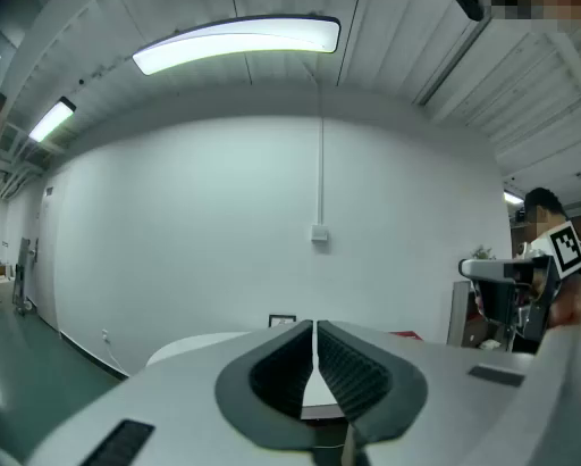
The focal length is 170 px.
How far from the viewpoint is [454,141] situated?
1.077 meters

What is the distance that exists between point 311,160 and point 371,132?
0.538 metres

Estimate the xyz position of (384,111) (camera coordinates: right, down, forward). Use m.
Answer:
(0.741, -1.006, 1.118)

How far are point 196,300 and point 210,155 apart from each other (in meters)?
0.955

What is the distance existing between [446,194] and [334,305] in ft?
3.896

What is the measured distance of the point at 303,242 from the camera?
3.225ft

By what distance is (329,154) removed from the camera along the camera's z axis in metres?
1.063

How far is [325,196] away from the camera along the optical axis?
3.345ft

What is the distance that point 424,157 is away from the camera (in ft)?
3.436

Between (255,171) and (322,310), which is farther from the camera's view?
(255,171)

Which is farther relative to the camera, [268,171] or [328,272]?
[268,171]

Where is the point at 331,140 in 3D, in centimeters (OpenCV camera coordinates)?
(27.4, -64.1, 107.9)

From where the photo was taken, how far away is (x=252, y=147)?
1.090 metres

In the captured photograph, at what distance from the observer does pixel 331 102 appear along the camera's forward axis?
113.5cm

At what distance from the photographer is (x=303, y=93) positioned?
3.793ft

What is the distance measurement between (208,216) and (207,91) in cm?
117.2

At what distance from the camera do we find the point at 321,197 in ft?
3.341

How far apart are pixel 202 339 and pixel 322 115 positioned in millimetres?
1600

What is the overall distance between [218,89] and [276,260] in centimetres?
152.8

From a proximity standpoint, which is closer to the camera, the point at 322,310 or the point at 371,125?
the point at 322,310

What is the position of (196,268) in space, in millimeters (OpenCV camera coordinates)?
(-576, 214, 983)
